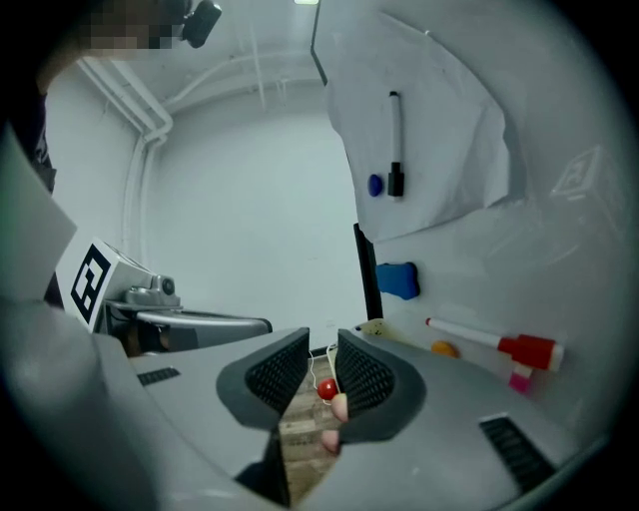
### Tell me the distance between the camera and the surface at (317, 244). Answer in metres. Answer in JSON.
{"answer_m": 1.45}

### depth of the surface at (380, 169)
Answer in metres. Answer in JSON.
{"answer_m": 0.16}

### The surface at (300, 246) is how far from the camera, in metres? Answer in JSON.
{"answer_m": 1.43}

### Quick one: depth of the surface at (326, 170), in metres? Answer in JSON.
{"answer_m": 1.49}

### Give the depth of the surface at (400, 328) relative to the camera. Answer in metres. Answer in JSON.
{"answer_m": 0.18}

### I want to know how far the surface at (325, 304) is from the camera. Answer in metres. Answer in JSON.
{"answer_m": 1.45}

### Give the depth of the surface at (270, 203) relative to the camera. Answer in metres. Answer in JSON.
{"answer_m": 1.40}

